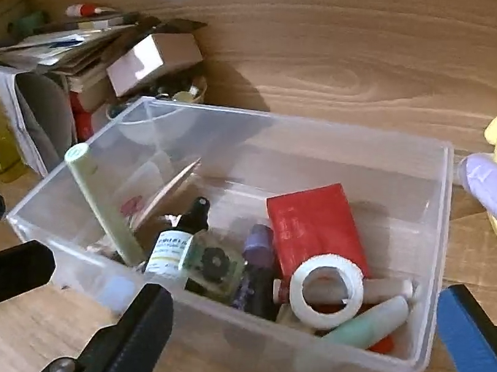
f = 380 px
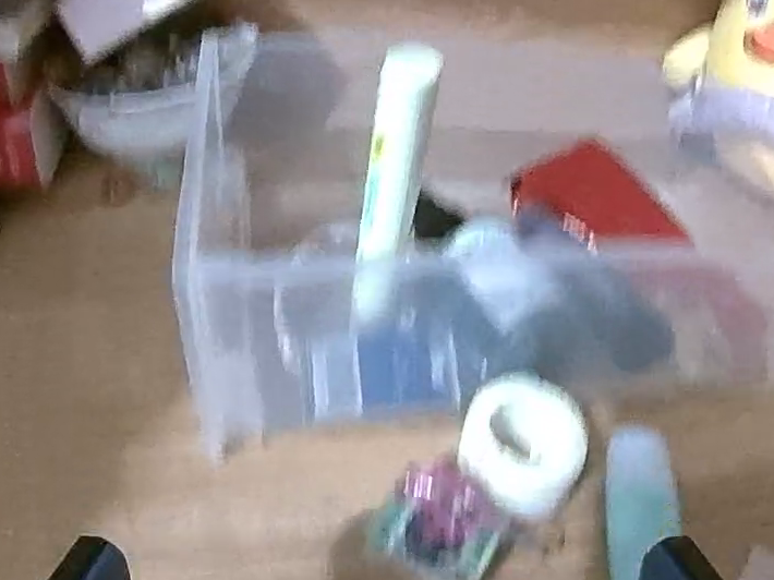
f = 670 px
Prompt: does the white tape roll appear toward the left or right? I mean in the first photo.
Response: right

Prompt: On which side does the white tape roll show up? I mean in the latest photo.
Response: right

